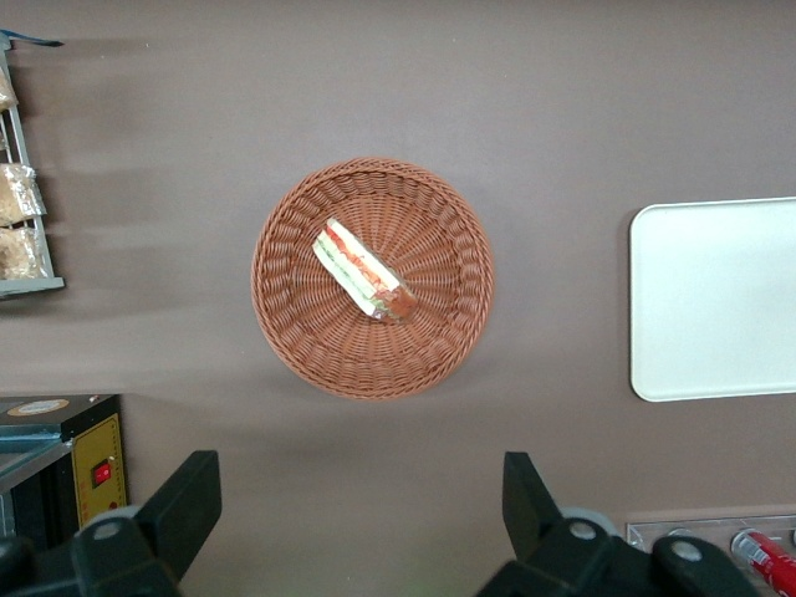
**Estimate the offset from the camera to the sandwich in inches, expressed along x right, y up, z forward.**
(-1.7, 1.4, 21.1)

